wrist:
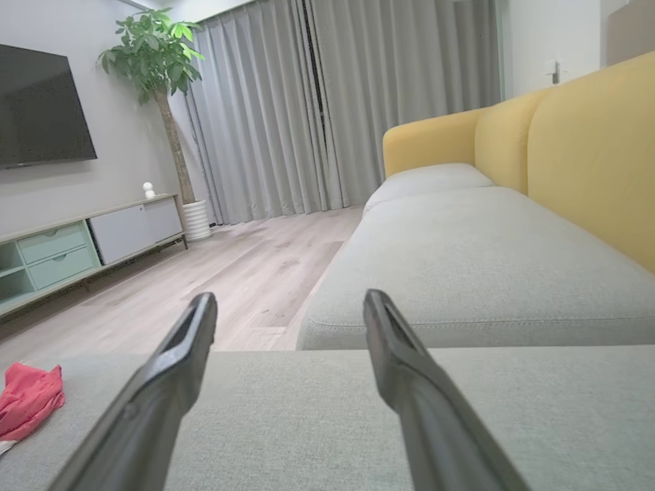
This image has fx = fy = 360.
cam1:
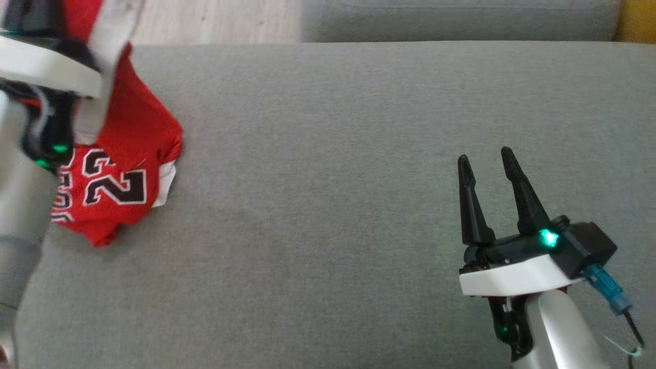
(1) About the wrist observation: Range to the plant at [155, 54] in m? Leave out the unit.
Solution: 2.85
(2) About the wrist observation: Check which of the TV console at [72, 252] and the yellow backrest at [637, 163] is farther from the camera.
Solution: TV console
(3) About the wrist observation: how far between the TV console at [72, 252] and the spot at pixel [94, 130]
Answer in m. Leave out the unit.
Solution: 1.15
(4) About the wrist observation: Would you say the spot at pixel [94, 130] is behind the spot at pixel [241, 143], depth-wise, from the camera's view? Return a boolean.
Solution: false
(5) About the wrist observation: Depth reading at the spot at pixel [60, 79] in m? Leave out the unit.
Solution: 2.31
